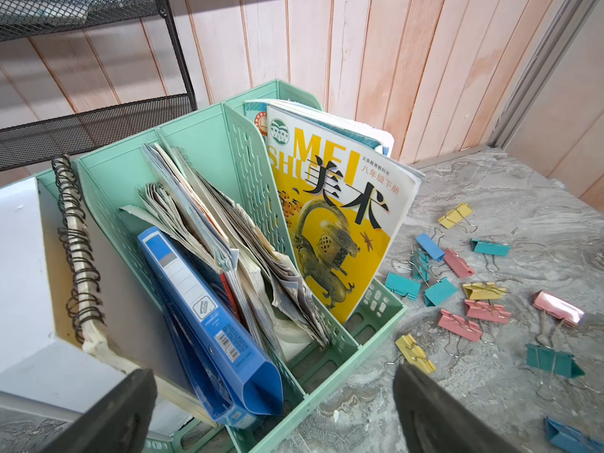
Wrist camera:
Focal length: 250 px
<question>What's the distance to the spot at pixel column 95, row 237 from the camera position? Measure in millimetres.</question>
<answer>Approximately 167 mm.</answer>
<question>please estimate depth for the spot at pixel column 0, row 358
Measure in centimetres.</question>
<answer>Maybe 11.6 cm.</answer>
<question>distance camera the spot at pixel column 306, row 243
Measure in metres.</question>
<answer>It's 0.386 m away.</answer>
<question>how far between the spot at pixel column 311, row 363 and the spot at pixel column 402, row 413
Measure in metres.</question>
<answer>About 0.293 m apart.</answer>
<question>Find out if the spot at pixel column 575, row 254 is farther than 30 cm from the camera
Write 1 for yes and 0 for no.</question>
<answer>1</answer>
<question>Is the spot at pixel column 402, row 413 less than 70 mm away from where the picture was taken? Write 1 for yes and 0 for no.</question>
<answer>0</answer>
